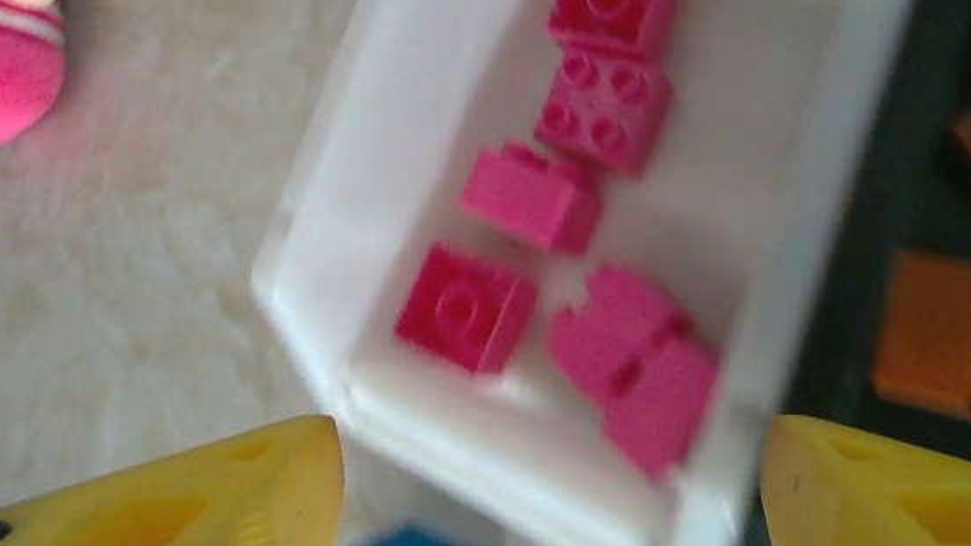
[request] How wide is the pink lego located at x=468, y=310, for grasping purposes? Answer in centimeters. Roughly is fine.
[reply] 4 cm.
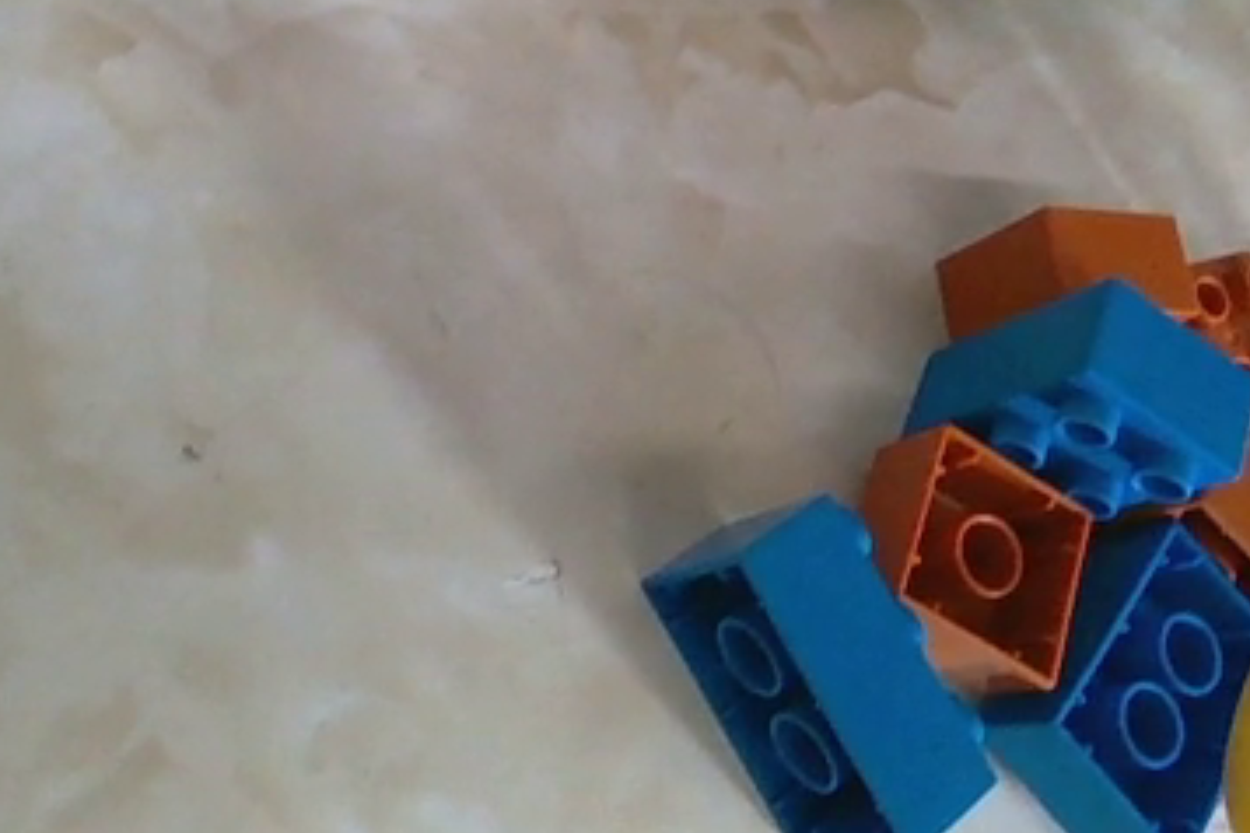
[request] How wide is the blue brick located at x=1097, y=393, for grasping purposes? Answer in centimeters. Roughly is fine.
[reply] 5 cm.
